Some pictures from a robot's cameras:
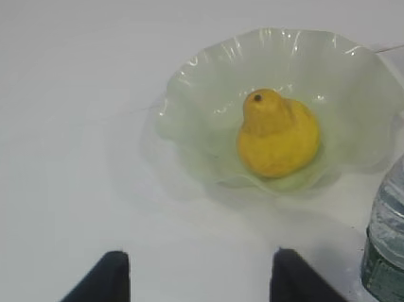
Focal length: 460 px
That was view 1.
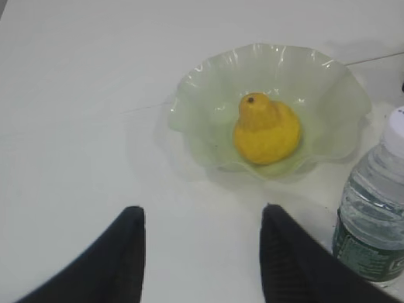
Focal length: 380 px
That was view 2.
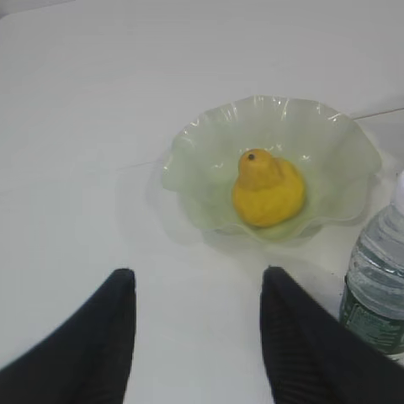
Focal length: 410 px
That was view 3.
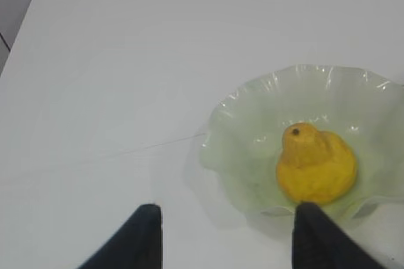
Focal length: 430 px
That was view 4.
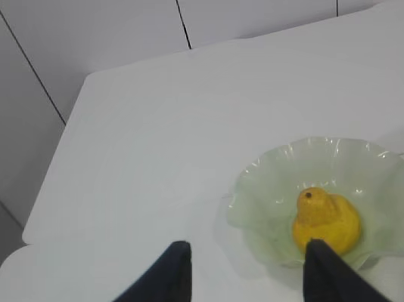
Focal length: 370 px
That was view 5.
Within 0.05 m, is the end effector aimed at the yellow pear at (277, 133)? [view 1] No
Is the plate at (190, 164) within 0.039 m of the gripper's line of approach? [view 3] No
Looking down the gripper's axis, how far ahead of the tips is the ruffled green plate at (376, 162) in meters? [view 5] That'd be 0.336 m.
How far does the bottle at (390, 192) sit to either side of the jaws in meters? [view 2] My estimate is 0.123 m right.
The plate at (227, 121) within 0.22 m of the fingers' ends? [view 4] No
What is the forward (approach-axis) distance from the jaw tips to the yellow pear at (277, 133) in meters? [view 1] 0.273 m from the fingertips.
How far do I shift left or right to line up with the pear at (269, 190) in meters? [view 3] Maybe 0.072 m right.
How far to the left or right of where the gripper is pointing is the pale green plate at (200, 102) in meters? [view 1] Just about 0.005 m right.
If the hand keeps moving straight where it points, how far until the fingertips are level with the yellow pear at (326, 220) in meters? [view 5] Around 0.235 m to go.
